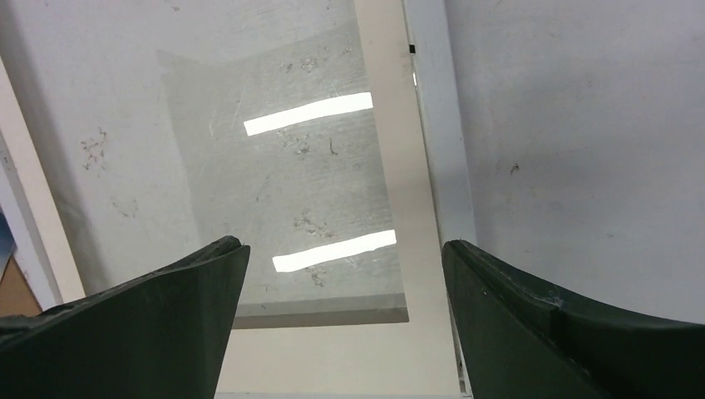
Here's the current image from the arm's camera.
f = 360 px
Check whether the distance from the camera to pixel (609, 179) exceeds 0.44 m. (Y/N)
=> N
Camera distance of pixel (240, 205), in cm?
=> Depth: 25.8 cm.
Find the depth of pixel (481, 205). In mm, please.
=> It's 221 mm away.
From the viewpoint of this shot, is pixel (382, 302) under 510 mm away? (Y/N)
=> Y
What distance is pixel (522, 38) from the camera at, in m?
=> It's about 0.196 m away.
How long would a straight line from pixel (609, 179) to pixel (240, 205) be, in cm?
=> Looks like 23.3 cm.
